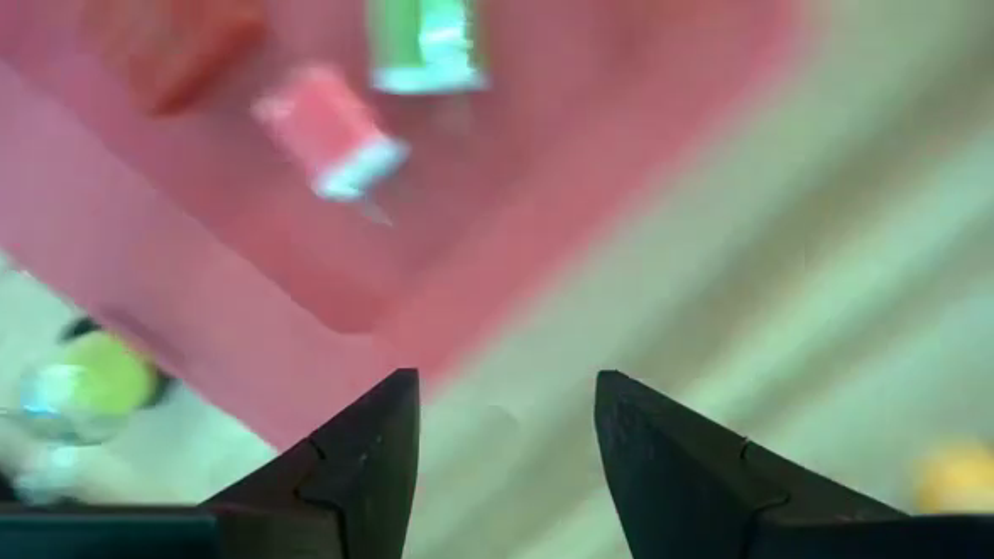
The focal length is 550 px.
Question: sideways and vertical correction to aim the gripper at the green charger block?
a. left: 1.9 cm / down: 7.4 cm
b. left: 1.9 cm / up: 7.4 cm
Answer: b. left: 1.9 cm / up: 7.4 cm

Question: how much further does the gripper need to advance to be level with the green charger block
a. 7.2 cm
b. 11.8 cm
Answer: a. 7.2 cm

